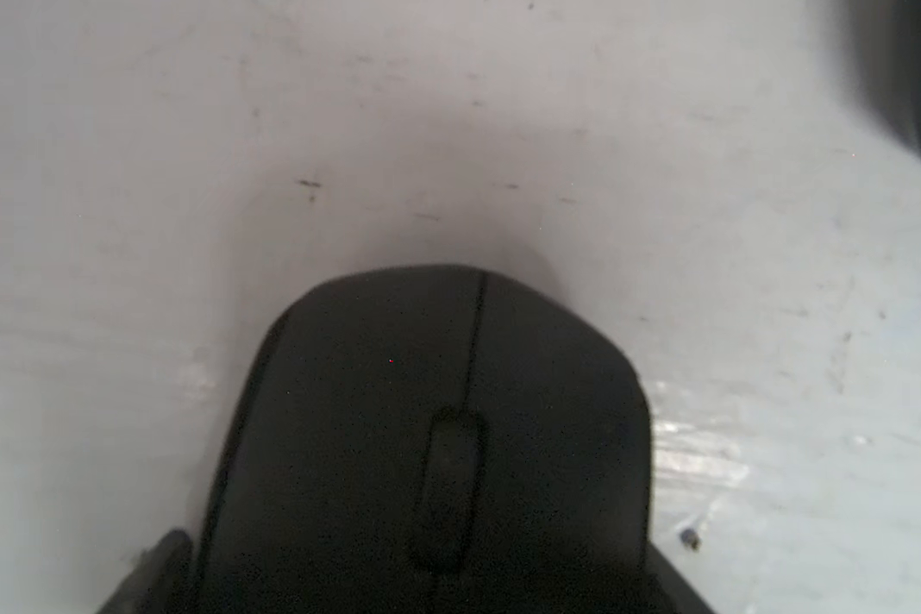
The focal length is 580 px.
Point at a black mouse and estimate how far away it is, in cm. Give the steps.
Pixel: (500, 597)
Edges: (209, 510), (648, 510)
Span in pixels = 648 - 209 = 439 px
Real span ≈ 5.4 cm
Distance = focal length * real span / span in pixels = 580 * 5.4 / 439 = 7.1 cm
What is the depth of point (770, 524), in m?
0.09
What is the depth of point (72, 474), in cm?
9.5
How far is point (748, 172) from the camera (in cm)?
8.2
